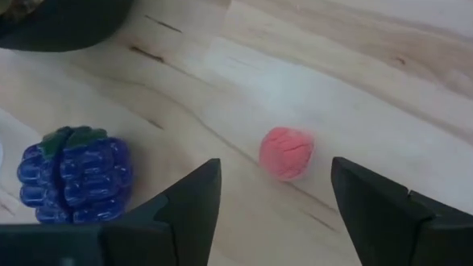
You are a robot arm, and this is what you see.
Query: Determine the lateral and vertical displacement of the end effector required to align it with the grapes at (75, 173) in the tool frame.
Result: left: 9 centimeters, then down: 1 centimeter
Query: Along the viewing direction, how far away is the grapes at (75, 173)?
Result: around 12 centimeters
